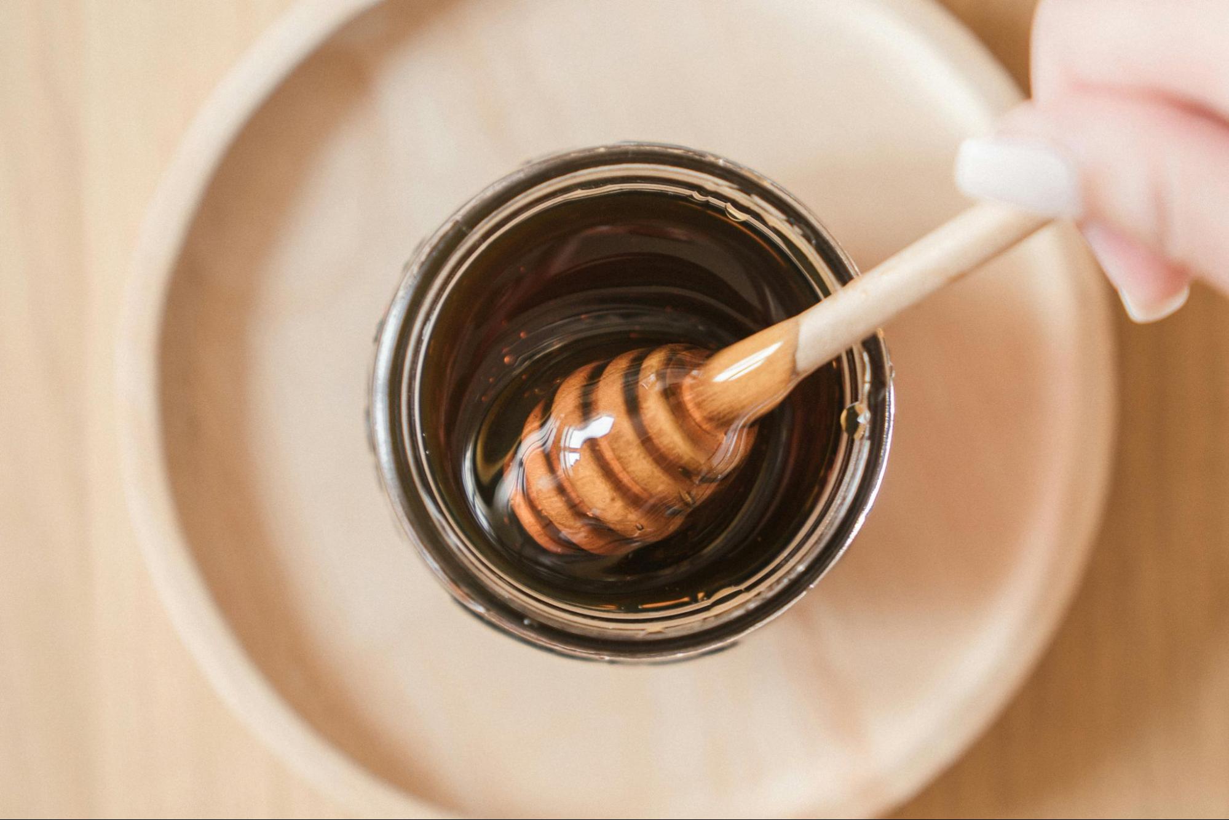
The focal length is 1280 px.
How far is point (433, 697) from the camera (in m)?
0.206
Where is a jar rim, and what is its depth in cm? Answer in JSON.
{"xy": [417, 456], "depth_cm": 18.0}
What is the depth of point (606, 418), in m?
0.172
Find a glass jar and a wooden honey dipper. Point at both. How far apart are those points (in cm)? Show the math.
Glass jar: at (794, 441), depth ~ 19.3 cm
Wooden honey dipper: at (708, 402), depth ~ 16.2 cm
Gap across the image ~ 1.6 cm
Depth gap = 19.3 - 16.2 = 3.1 cm
Total distance = sqrt(gap across the image**2 + depth gap**2) = sqrt(1.6**2 + 3.1**2) = 3.5 cm
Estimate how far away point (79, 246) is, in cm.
22.6
